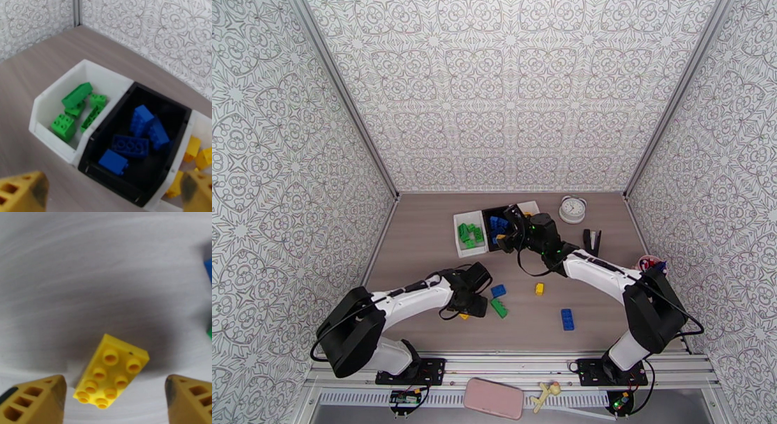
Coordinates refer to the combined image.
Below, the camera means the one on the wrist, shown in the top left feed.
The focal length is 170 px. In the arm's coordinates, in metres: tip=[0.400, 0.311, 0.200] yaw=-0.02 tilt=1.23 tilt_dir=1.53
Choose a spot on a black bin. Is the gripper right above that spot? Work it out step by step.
Black bin: at (94, 168)
Going straight down, the gripper lands at: (111, 209)
Gap right in the picture: about -0.028 m
Gap up in the picture: about 0.059 m
Picture right, in the arm's axes = (cos(yaw), sin(yaw)) = (cos(-0.02), sin(-0.02)) = (1.000, -0.020)
Picture up, in the arm's axes = (-sin(yaw), cos(yaw)) = (0.020, 1.000)
Move = gap right * picture right + gap up * picture up = -0.028 * (1.000, -0.020) + 0.059 * (0.020, 1.000) = (-0.027, 0.060) m
Target = tip + move = (0.400, 0.311) + (-0.027, 0.060) = (0.373, 0.371) m
Distance to move = sqrt((-0.027)^2 + 0.060^2) = 0.066 m
Lined up (within 0.02 m)? 0.066 >= 0.02, so no
